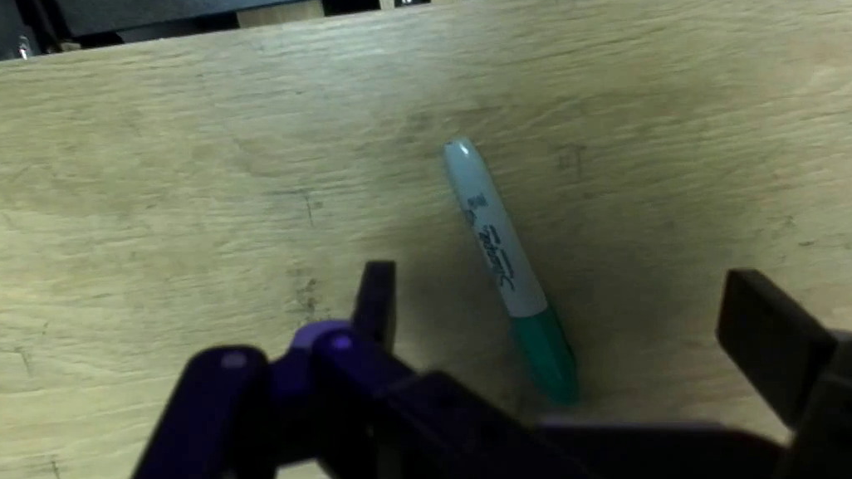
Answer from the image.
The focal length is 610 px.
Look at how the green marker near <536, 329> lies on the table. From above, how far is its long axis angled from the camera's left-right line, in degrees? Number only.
64
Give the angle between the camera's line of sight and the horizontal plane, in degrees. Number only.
74
